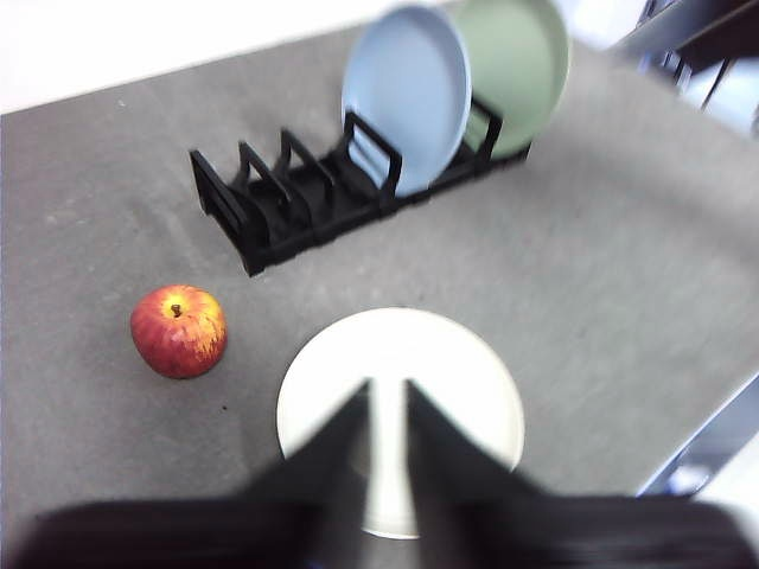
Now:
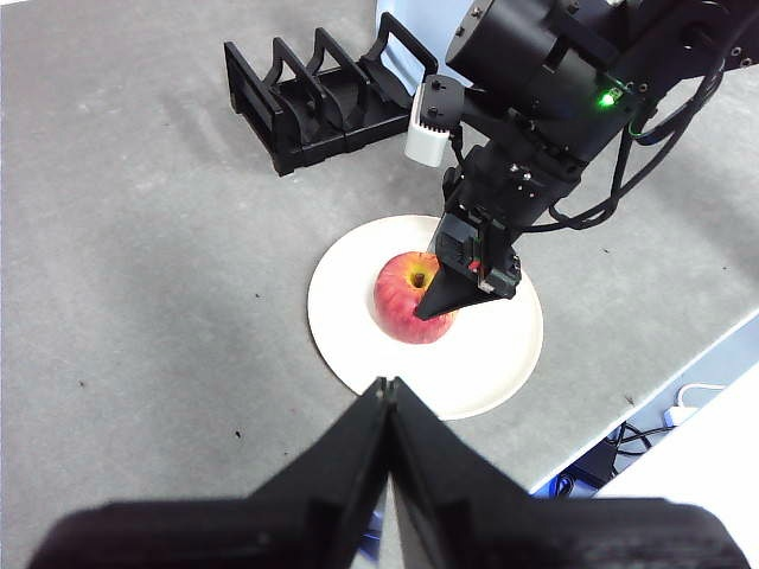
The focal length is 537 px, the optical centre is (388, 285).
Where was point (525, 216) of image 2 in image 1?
moved
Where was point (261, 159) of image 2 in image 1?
[231, 260]
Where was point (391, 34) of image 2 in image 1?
[357, 130]
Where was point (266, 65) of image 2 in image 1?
[235, 167]
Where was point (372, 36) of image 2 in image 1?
[340, 130]
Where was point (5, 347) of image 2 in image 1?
out of view
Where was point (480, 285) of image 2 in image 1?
moved
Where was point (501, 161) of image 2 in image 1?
moved
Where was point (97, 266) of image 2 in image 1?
[60, 387]
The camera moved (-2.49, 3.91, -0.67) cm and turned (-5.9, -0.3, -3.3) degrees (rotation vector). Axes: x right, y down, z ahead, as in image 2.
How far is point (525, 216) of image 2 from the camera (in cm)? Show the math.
In image 1: it moved, so can't triangulate
Depth ≈ 35.7 cm
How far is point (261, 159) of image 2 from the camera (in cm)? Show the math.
In image 1: (231, 260)
Lens distortion: small
With the camera's turn undone = (231, 260) rotated by (5.9, 0.3, 3.3) degrees = (236, 195)
Shift in y = 195 − 159 = 36 px
Pixels from centre = 195 − 285 = -90 px
Depth = (focal length × move down − pixels from centre × move ahead) ÷ shift = (537 × 3.91 − (-90) × (-0.67)) ÷ 36 = (2099.67 − 60.3) ÷ 36 = 2039.37 ÷ 36 = 56.6 cm
